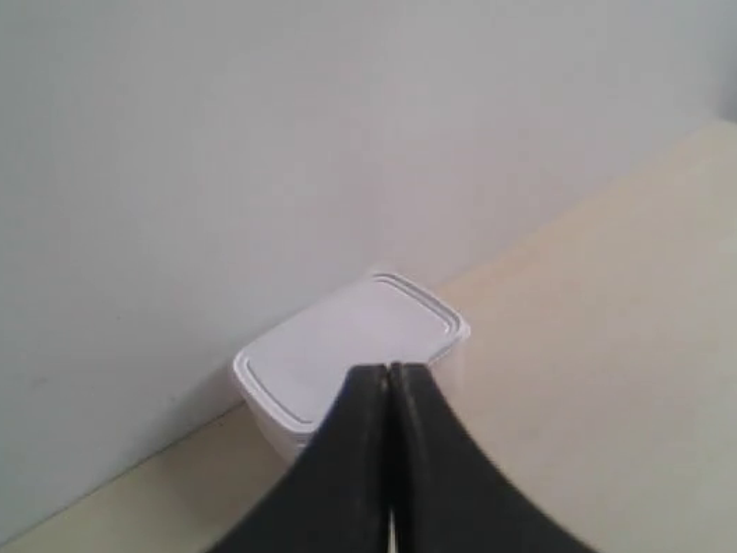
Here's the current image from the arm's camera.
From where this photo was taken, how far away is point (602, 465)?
~53.5 centimeters

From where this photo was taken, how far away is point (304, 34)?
~49.5 centimeters

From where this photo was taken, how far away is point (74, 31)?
~41.1 centimeters

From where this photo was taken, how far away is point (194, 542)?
~54.0 centimeters

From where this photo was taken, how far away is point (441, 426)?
~9.4 centimeters

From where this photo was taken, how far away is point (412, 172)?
~62.4 centimeters

